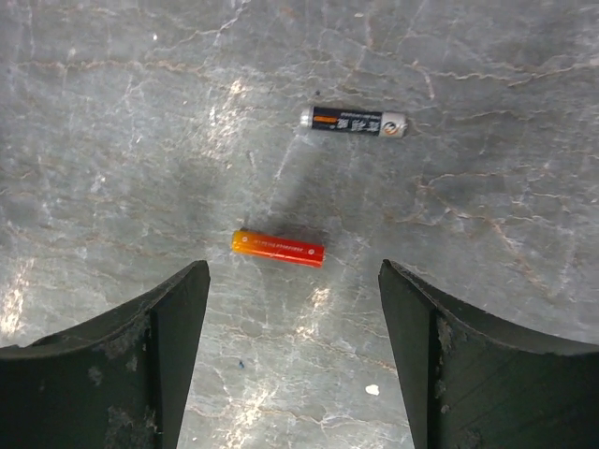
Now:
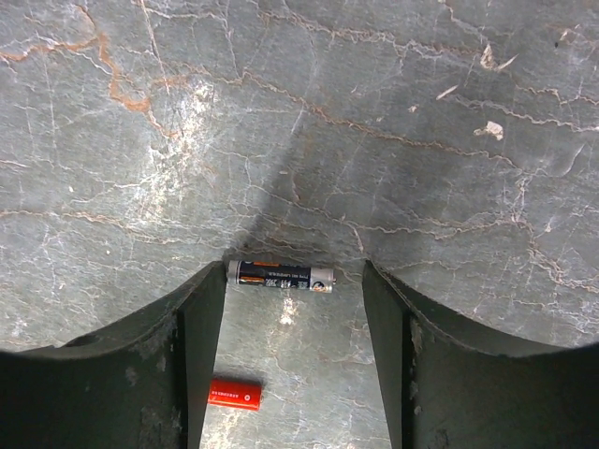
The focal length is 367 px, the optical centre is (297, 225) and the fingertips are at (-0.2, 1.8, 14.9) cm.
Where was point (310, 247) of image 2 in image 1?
[380, 95]
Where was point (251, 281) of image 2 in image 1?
[324, 121]
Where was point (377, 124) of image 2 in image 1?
out of view
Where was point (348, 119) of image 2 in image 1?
out of view
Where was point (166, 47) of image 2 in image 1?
out of view
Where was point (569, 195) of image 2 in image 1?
out of view
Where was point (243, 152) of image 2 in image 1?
out of view
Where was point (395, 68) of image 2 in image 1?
out of view
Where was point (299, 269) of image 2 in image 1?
[370, 112]
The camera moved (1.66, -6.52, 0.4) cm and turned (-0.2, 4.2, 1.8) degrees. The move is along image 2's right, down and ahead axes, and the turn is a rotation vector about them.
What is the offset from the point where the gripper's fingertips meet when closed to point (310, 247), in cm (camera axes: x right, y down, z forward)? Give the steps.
In image 1: (380, 95)
Lens distortion: small
Corrected for the turn = (380, 95) rotated by (0.2, -4.2, -1.8) degrees = (348, 93)
Disparity in y = 93 − 247 = -154 px
Pixels from centre = 93 − 225 = -132 px
Depth = (focal length × move down − pixels from centre × move ahead) ÷ disparity = (367 × (-6.52) − (-132) × 0.4) ÷ (-154) = (-2392.84 − (-52.8)) ÷ (-154) = -2340.04 ÷ (-154) = 15.2 cm
Right of the camera = (x − centre x) × depth ÷ focal length = (310 − 297) × 15.2 ÷ 367 = 0.5 cm
Down from the camera = (y − centre y) × depth ÷ focal length = (247 − 225) × 15.2 ÷ 367 = 0.9 cm
From the fingertips = (right, down, depth) − fingertips = (0.5, 0.9, 15.2) − (-0.2, 1.8, 14.9) = (0.7, -0.9, 0.3) cm
Between the fingers? maybe
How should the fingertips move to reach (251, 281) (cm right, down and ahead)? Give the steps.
In image 1: (324, 121)
Lens distortion: small
Corrected for the turn = (324, 121) rotated by (0.2, -4.2, -1.8) degrees = (294, 119)
Disparity in y = 119 − 281 = -162 px
Pixels from centre = 119 − 225 = -106 px
Depth = (focal length × move down − pixels from centre × move ahead) ÷ disparity = (367 × (-6.52) − (-106) × 0.4) ÷ (-162) = (-2392.84 − (-42.4)) ÷ (-162) = -2350.44 ÷ (-162) = 14.5 cm
Right of the camera = (x − centre x) × depth ÷ focal length = (251 − 297) × 14.5 ÷ 367 = -1.8 cm
Down from the camera = (y − centre y) × depth ÷ focal length = (281 − 225) × 14.5 ÷ 367 = 2.2 cm
From the fingertips = (right, down, depth) − fingertips = (-1.8, 2.2, 14.5) − (-0.2, 1.8, 14.9) = (-1.6, 0.4, -0.4) cm
Between the fingers? yes
